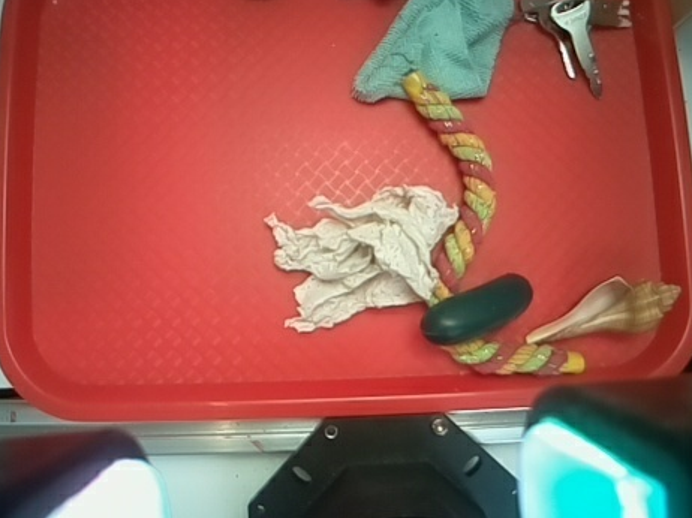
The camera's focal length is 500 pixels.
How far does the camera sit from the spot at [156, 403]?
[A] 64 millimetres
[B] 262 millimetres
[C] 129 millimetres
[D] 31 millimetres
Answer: B
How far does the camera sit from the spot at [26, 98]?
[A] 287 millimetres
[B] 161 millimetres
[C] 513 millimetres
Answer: A
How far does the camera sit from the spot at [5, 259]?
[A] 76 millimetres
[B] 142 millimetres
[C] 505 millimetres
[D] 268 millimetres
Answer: D
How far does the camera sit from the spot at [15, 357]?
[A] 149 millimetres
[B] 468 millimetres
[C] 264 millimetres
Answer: C
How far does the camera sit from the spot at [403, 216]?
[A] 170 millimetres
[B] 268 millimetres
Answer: B
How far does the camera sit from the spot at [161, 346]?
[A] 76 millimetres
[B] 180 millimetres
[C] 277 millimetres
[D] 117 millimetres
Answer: C
